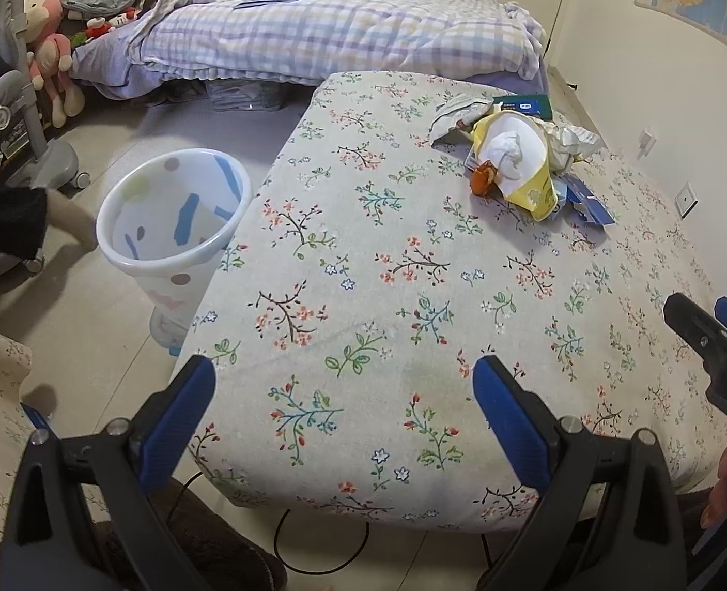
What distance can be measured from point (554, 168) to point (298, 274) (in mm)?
298

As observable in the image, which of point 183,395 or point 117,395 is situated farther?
point 117,395

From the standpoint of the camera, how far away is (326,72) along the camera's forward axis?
54.5 centimetres

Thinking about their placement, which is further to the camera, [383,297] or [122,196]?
[122,196]

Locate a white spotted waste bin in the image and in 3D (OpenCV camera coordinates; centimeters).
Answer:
(174, 229), at (-27.9, -9.5, 40.4)

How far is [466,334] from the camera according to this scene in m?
0.226

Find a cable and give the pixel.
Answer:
[322, 573]

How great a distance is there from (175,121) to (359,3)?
30.57 inches

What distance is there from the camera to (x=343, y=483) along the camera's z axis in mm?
170

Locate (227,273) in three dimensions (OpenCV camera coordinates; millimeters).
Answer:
(-109, -16, 238)

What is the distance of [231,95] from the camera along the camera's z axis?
85.5cm

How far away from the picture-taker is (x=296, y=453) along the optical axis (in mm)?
172

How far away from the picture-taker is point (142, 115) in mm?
885

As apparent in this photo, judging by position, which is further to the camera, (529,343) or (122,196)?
(122,196)

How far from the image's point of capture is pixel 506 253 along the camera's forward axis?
0.273m

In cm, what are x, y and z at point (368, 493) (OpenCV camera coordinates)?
(0.5, 12.3, 17.0)

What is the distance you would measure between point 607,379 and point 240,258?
337 mm

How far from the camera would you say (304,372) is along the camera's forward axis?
0.199 metres

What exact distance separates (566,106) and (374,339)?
223.0 cm
